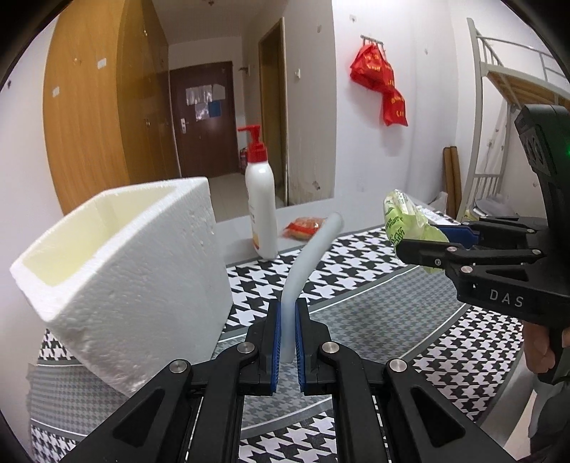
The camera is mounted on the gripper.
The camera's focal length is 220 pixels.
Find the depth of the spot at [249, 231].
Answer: About 418 mm.
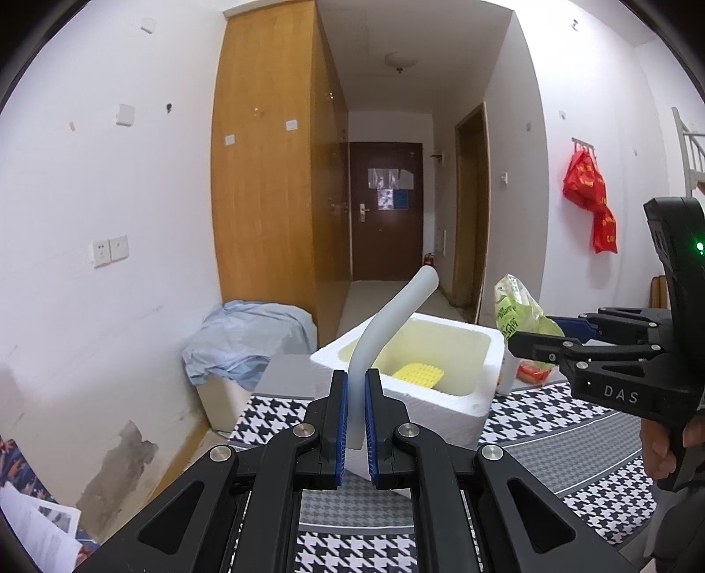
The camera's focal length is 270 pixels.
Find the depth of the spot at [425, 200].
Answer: About 3580 mm.
